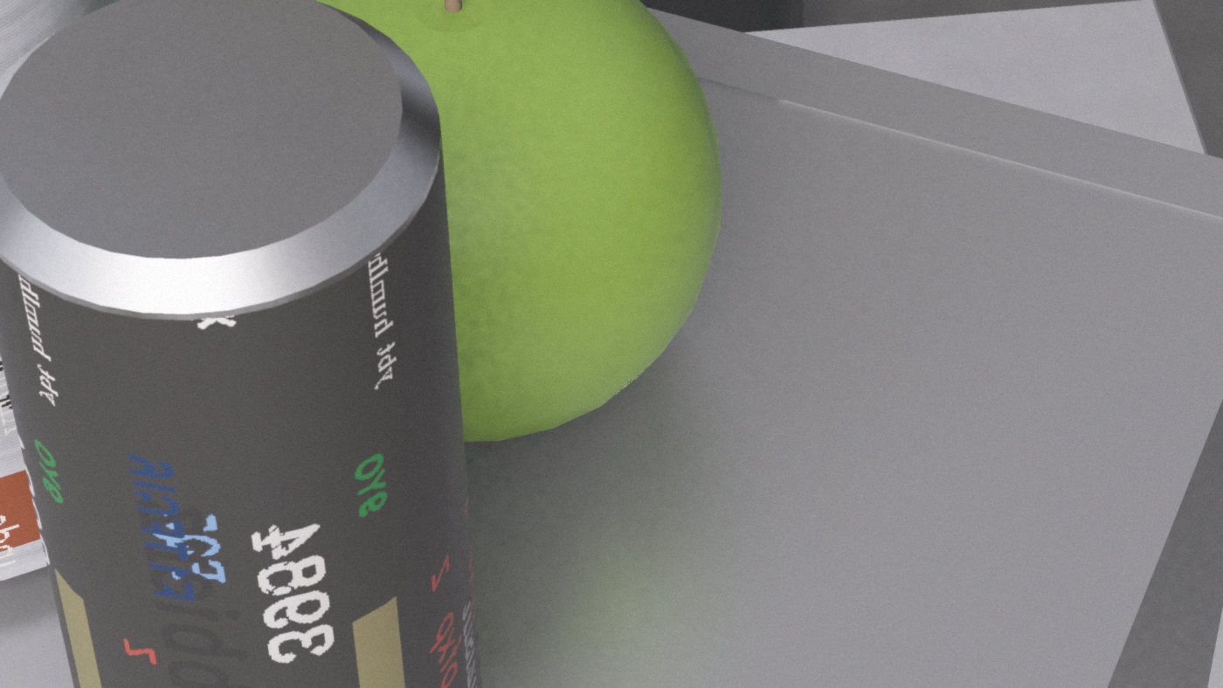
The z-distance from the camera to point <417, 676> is 0.402m.
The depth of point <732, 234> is 0.535m.
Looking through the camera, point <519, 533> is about 0.491m away.
